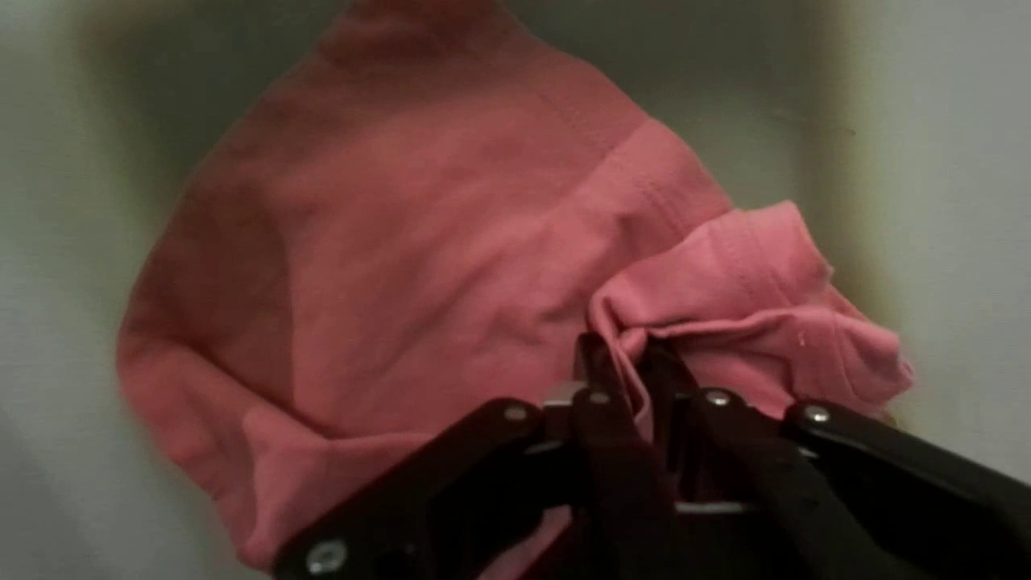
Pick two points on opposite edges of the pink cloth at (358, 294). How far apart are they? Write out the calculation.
Real span ≈ 16.7 cm
Edges: (186, 471), (583, 63)
Span in the image = sqrt((583 - 186)^2 + (471 - 63)^2) = 569 px
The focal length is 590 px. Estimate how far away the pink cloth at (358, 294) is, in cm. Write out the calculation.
Distance = focal length * real span / span in the image = 590 * 16.7 / 569 = 17.3 cm
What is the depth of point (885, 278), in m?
0.190
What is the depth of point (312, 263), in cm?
17.6
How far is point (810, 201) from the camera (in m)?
0.185
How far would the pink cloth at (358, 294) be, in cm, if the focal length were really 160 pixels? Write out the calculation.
Distance = focal length * real span / span in the image = 160 * 16.7 / 569 = 4.7 cm
